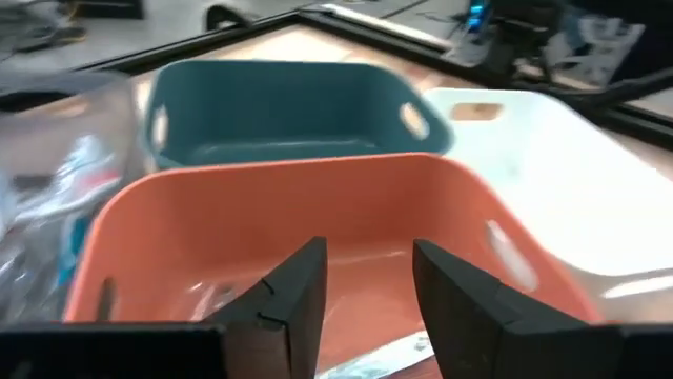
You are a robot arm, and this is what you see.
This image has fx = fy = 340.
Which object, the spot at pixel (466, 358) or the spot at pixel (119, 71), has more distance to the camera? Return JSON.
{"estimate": "spot at pixel (119, 71)"}
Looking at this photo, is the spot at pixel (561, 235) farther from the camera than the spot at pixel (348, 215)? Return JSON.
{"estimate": true}
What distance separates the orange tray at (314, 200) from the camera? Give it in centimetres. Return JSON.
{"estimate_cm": 21.0}
